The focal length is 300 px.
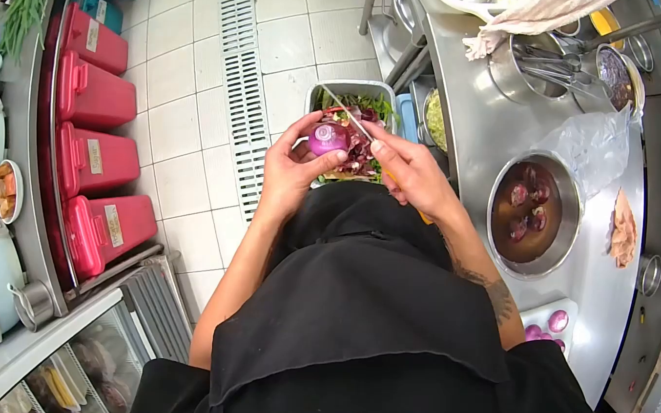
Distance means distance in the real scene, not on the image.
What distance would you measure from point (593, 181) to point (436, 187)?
1.500ft

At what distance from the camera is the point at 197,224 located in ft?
4.67

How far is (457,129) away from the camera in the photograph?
527 mm

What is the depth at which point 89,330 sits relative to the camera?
2.773 feet

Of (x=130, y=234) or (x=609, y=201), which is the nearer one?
(x=609, y=201)

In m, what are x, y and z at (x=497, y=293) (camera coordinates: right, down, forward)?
(0.221, 0.109, 0.342)

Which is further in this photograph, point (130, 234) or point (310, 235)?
point (130, 234)

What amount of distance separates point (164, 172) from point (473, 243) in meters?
1.52

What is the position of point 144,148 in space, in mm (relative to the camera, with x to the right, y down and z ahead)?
(-997, -342, 1394)

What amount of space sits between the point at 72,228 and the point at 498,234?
134.7 cm

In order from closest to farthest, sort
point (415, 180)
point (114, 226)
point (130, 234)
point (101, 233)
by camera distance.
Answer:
point (415, 180) < point (101, 233) < point (114, 226) < point (130, 234)

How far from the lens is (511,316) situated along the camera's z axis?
0.33 m

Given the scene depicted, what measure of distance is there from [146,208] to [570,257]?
175.0cm

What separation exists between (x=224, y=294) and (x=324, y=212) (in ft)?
0.73

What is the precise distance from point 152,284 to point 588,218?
63.06 inches

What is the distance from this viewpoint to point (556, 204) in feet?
1.69

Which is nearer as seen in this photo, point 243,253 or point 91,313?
point 243,253

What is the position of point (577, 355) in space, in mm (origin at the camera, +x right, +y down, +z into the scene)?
(762, 422, 601)

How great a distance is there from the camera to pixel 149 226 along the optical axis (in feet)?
4.43

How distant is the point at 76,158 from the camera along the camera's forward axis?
0.85 m

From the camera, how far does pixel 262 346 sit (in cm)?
21.8

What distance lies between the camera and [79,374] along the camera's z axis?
2.070ft

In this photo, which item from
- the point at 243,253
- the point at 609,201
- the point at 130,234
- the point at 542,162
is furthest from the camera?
the point at 130,234
